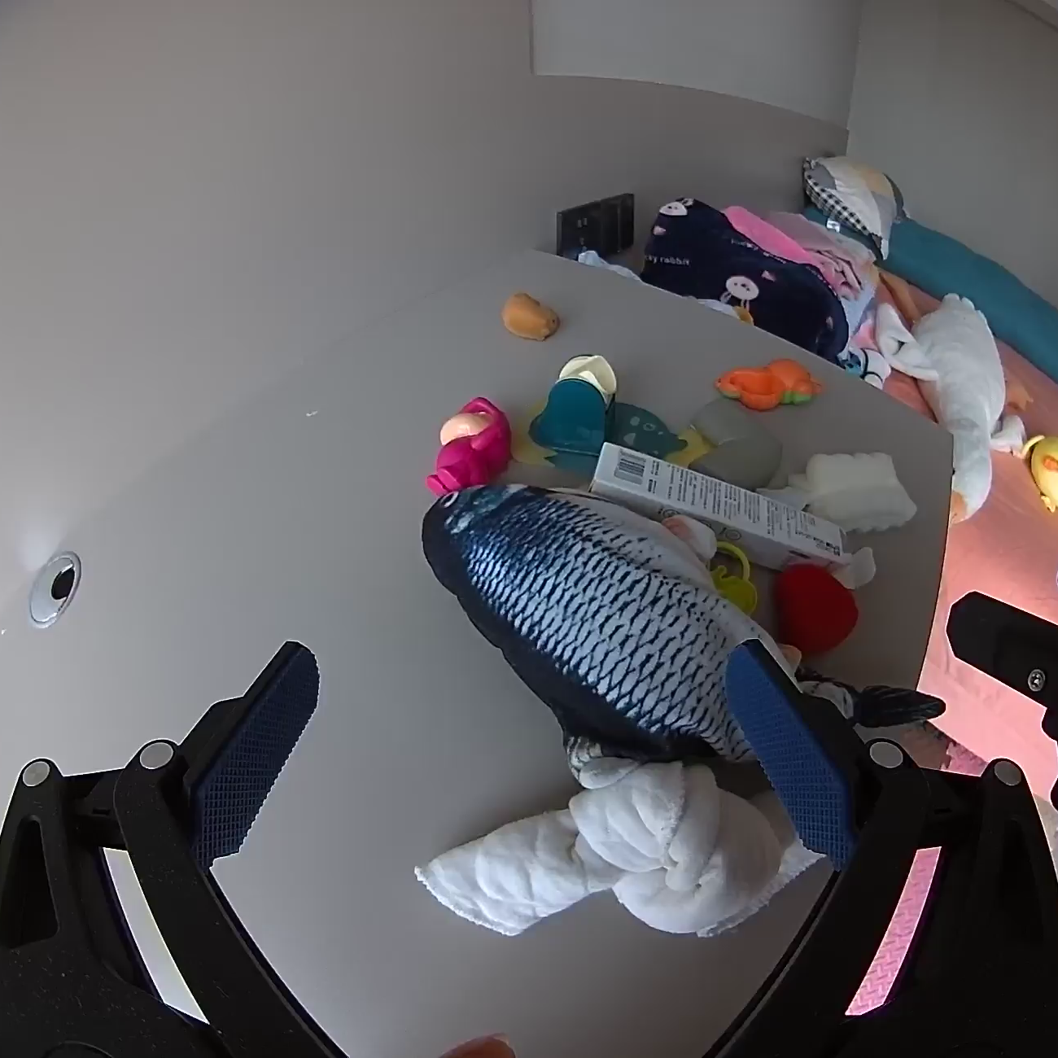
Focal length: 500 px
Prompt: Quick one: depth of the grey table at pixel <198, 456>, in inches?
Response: 12.5 inches

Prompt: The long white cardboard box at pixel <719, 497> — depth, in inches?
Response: 9.3 inches

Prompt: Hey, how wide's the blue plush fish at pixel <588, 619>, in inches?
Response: 3.2 inches

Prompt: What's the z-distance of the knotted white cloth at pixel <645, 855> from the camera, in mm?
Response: 134 millimetres

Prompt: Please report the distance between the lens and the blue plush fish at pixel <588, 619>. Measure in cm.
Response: 17.3 centimetres

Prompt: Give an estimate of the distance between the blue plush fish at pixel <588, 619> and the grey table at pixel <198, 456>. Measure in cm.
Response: 31.6 centimetres

